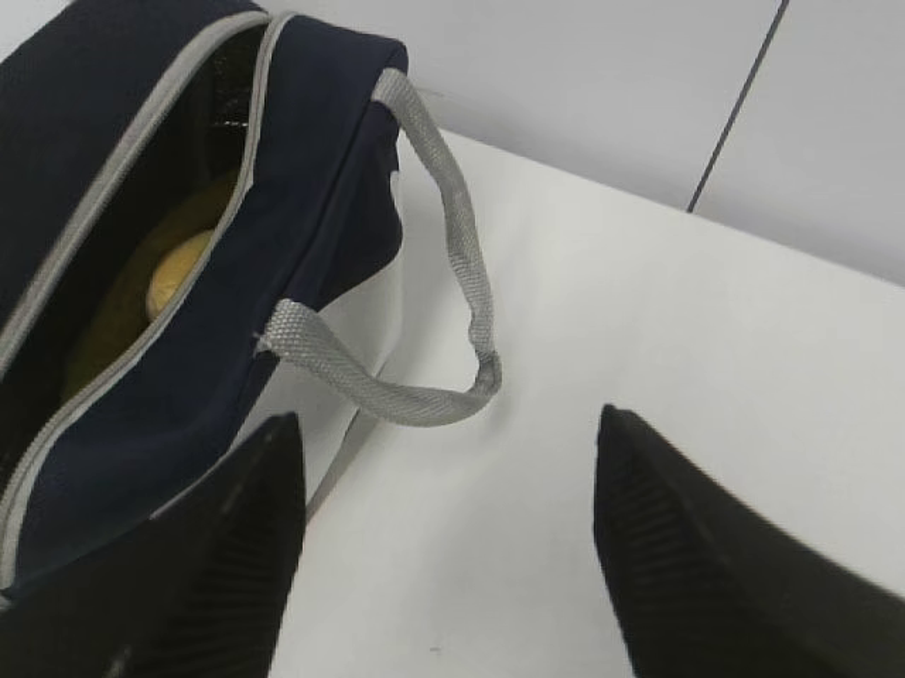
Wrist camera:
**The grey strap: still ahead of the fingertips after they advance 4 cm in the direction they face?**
yes

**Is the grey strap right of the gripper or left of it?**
left

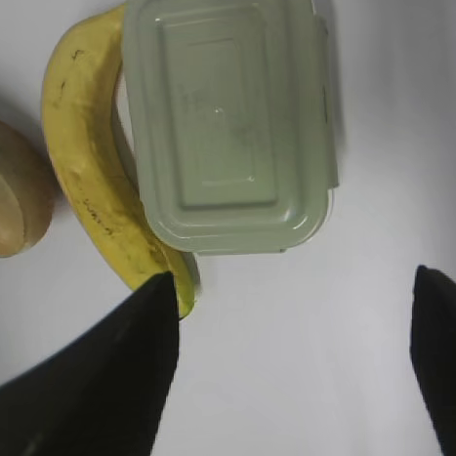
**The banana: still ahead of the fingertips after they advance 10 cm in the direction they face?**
yes

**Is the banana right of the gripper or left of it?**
left

